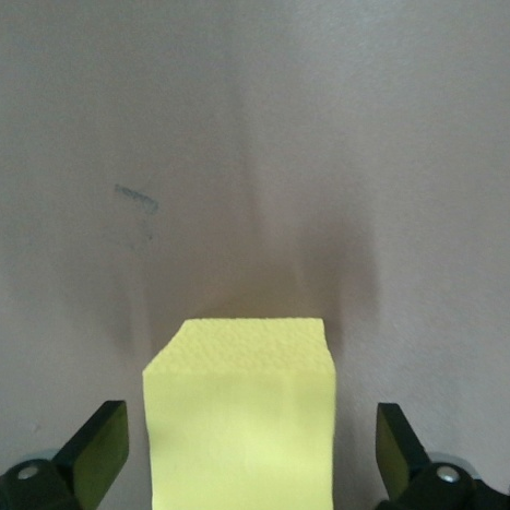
1. Which way and how far, on each of its three axes, should the hand travel to reach the yellow block? Give it in cm.
Left: 0.1 cm; up: 2.9 cm; back: 3.8 cm.
